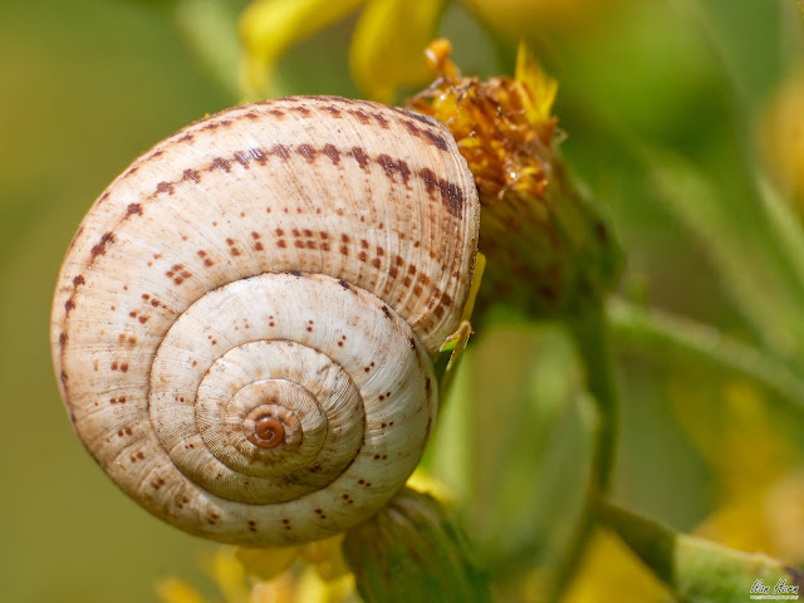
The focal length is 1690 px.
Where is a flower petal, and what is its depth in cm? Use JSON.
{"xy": [535, 86], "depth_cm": 5.6}
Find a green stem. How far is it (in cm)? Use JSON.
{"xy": [599, 390], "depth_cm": 6.0}
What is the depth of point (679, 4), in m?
0.07
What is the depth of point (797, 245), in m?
0.07
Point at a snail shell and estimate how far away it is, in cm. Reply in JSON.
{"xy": [266, 315], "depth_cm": 4.9}
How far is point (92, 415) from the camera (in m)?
0.05
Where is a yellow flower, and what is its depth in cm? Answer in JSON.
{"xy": [521, 189], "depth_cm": 5.4}
